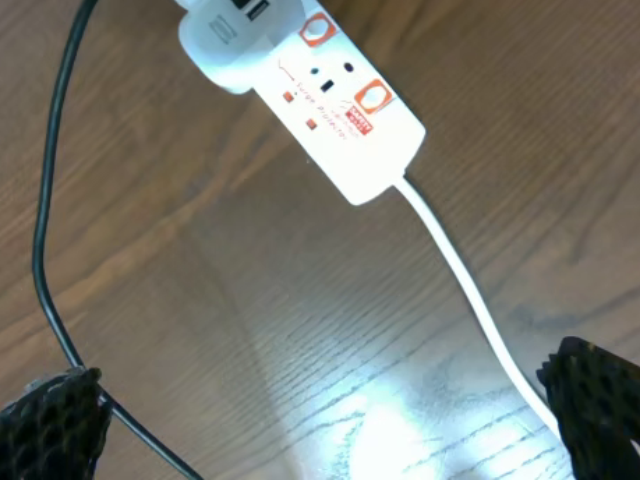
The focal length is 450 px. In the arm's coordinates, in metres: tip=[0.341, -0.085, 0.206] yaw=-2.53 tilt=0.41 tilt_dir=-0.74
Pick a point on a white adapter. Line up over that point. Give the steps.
White adapter: pixel (265, 42)
Spot straight below the gripper: (339, 268)
Error right in the image ≈ -0.040 m
Error up in the image ≈ 0.132 m
Image right, in the arm's axes = (cos(yaw), sin(yaw)) = (cos(-2.53), sin(-2.53)) = (-0.819, -0.574)
Image up, in the arm's axes = (-sin(yaw), cos(yaw)) = (0.574, -0.819)
Move = error right × image right + error up × image up = -0.040 × (-0.819, -0.574) + 0.132 × (0.574, -0.819) = (0.109, -0.085) m
New position = tip + move = (0.341, -0.085) + (0.109, -0.085) = (0.450, -0.170) m
Distance to move = √(0.109² + (-0.085)²) = 0.138 m
Lined up already (within 0.02 m)? 0.138 ≥ 0.02, so no
